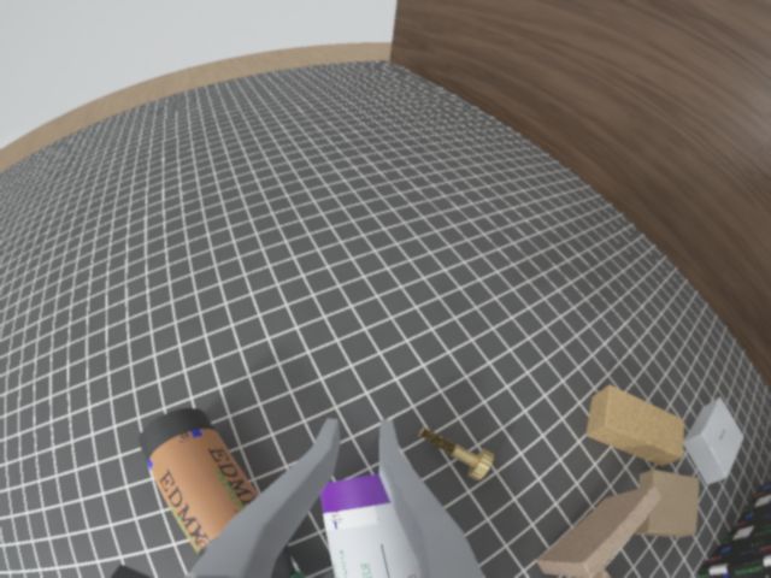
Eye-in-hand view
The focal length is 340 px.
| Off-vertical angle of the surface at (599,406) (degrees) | 0° |
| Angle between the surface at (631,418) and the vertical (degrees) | 90° |
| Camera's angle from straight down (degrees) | 39° |
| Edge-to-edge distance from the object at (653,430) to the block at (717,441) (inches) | 1.1 inches |
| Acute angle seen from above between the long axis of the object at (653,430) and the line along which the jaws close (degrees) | 27° |
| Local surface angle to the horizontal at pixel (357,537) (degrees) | 25° |
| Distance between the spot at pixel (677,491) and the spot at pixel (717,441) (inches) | 2.8 inches |
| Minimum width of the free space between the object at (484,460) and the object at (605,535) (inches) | 2.8 inches |
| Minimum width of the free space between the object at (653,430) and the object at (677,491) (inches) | 0.4 inches |
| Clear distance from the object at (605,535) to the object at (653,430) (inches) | 1.6 inches |
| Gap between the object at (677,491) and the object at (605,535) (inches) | 1.0 inches |
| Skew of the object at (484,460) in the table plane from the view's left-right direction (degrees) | 33° |
